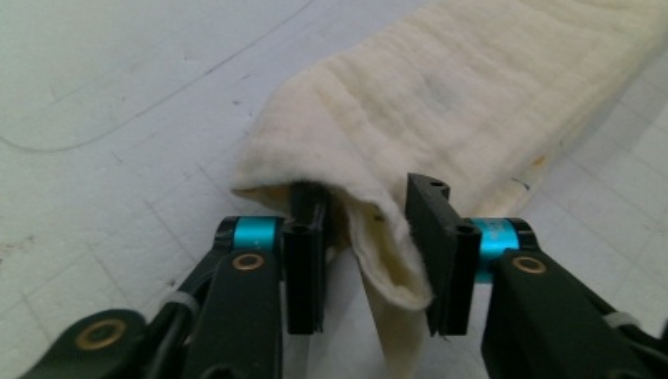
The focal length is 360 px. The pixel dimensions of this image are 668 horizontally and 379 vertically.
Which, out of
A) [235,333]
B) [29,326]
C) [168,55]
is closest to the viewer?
[235,333]

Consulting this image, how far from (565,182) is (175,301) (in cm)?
12.9

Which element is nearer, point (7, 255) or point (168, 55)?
point (7, 255)

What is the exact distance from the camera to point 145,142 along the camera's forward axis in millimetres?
124

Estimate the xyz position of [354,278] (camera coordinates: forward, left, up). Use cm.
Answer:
(9.5, -0.5, -2.3)

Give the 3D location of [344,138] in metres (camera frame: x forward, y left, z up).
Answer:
(0.095, -0.003, 0.013)

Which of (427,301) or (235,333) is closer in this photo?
(235,333)

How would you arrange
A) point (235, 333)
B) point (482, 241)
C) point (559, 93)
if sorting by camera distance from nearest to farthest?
point (235, 333), point (482, 241), point (559, 93)

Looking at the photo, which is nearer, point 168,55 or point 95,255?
point 95,255

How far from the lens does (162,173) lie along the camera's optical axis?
0.119 m

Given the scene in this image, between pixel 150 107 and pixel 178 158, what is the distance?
0.083 ft

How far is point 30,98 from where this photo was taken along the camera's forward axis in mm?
128

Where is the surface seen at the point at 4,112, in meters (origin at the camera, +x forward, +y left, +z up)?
(0.125, 0.116, 0.027)

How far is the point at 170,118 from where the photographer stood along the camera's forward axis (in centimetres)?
12.8

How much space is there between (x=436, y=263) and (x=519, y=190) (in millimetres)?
61

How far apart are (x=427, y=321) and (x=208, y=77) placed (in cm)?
11.5

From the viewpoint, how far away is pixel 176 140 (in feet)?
0.409

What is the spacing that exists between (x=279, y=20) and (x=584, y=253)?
0.143 metres

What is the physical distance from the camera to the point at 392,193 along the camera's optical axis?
9.5 centimetres

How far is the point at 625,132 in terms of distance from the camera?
13.9 centimetres

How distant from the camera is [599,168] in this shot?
0.429 feet

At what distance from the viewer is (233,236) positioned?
8.0 cm

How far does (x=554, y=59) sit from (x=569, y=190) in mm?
46
